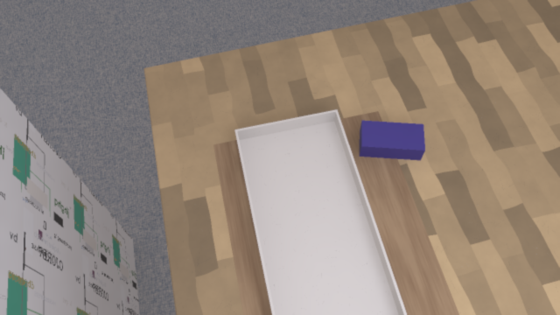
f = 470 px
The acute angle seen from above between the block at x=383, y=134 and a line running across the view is 5°.
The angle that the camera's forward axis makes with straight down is 30°.
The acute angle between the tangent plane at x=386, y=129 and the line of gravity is 90°.
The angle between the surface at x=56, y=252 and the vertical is 0°.
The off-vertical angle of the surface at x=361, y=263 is 90°.
